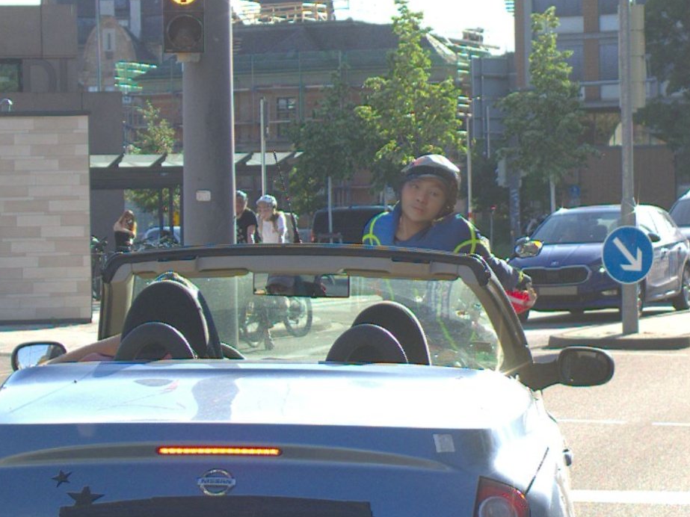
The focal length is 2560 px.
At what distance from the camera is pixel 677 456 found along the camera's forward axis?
1558cm

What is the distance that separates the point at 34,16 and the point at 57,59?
136 cm

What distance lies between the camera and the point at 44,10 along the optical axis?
72.3 meters

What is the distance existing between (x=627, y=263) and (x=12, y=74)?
47774mm

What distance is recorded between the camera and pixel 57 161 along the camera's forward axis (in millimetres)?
34686

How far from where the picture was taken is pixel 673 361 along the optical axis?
949 inches

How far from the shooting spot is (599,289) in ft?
105

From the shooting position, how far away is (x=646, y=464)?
49.7ft

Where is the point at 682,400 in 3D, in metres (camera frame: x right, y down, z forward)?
(2.59, 1.08, 19.73)

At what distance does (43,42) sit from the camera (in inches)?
2851

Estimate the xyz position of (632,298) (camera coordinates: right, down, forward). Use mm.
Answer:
(3583, 497, 31948)

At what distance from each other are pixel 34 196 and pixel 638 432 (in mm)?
18560

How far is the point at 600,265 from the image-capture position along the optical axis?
32056 mm

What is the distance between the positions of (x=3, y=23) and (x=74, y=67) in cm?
235

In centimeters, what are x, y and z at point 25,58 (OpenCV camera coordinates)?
(-907, -563, 7254)

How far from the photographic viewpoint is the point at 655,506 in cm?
1316
